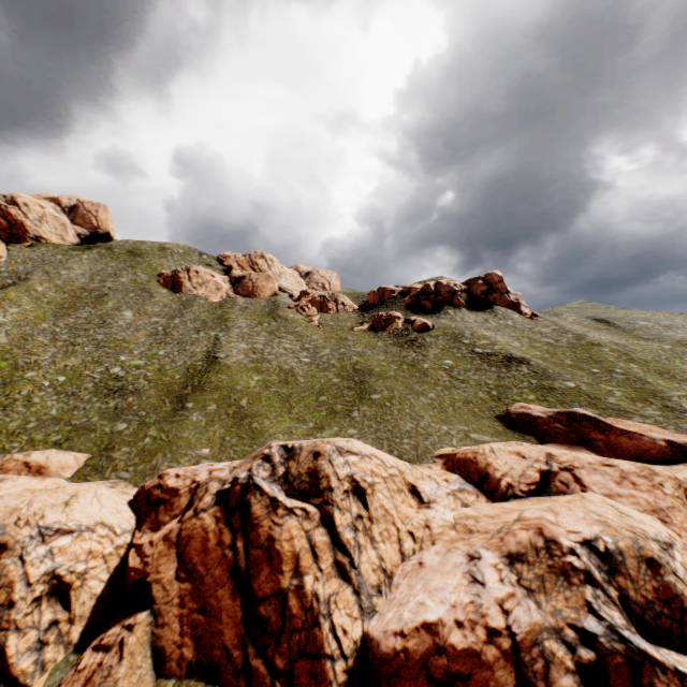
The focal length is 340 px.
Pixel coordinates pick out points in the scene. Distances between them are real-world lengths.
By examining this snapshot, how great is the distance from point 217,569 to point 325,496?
651 centimetres

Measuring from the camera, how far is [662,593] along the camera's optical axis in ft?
48.6

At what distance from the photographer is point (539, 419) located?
33906 mm

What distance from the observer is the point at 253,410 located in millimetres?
37531

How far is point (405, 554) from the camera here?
19.6 m

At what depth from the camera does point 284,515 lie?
18.7 meters

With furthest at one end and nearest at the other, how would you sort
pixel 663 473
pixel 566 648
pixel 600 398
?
pixel 600 398 > pixel 663 473 > pixel 566 648

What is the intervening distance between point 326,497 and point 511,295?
208 feet

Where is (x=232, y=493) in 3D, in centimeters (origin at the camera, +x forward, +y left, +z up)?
(1997, 646, -871)

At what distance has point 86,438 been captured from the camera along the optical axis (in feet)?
109

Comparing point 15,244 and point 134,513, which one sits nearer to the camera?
point 134,513

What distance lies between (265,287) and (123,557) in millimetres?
59556

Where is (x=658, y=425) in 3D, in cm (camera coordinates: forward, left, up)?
(3284, -3012, -785)

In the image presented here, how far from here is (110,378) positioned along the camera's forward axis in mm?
43062

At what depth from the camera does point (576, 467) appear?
2541 cm

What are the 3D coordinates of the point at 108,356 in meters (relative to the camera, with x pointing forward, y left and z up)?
(47.44, 32.39, -1.85)

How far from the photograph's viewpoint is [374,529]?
64.7 ft

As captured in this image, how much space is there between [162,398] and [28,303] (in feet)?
116

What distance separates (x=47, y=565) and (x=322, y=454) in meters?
14.9

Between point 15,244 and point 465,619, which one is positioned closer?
point 465,619

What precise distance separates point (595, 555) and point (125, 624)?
22.5 m

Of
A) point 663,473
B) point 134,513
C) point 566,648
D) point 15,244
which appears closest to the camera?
point 566,648

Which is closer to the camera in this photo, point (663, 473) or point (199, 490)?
point (199, 490)
